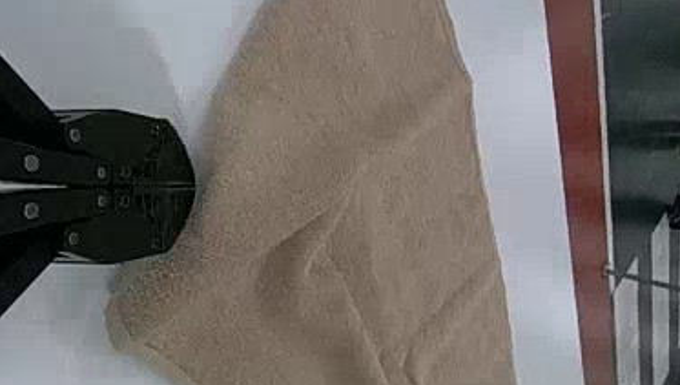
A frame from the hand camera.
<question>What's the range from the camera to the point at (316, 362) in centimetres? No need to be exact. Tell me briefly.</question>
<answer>Roughly 28 cm.</answer>
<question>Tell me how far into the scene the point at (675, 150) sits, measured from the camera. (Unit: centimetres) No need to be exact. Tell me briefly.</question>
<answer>The point at (675, 150) sits about 396 cm away.</answer>
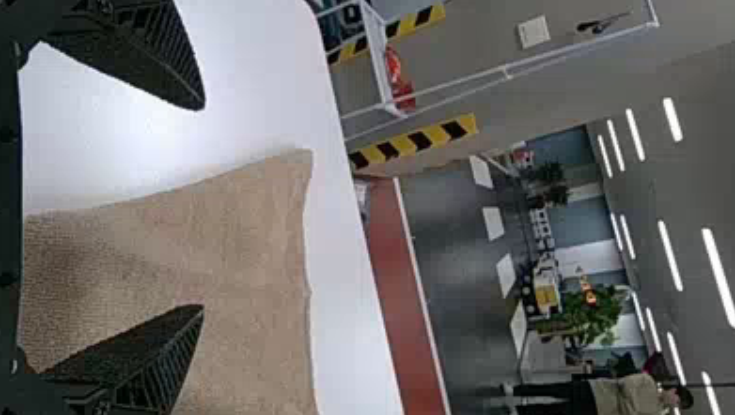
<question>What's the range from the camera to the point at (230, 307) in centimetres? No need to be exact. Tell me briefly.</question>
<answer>Roughly 34 cm.</answer>
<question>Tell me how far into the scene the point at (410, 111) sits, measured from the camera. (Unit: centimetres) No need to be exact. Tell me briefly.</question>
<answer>The point at (410, 111) sits about 210 cm away.</answer>
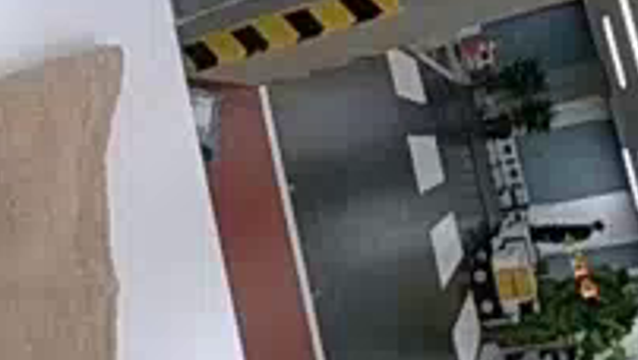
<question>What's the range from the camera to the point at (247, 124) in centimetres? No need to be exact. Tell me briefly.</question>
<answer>Roughly 295 cm.</answer>
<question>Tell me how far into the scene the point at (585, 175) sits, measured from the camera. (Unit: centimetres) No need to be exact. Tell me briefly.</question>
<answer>The point at (585, 175) sits about 1467 cm away.</answer>
